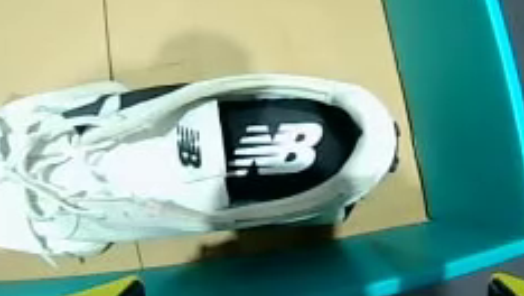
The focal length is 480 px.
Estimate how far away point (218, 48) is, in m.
0.334
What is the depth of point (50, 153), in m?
0.230
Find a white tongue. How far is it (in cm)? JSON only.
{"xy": [180, 164], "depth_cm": 22.1}
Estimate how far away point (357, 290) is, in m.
0.191
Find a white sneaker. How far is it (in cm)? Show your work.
Location: (86, 169)
Opposite edges: (158, 89), (171, 234)
Size in the image = √((171 - 158)² + (234 - 89)²) = 146 px
Real size ≈ 7.3 cm
Depth = focal length × real size / size in the image = 480 × 7.3 / 146 = 24.0 cm
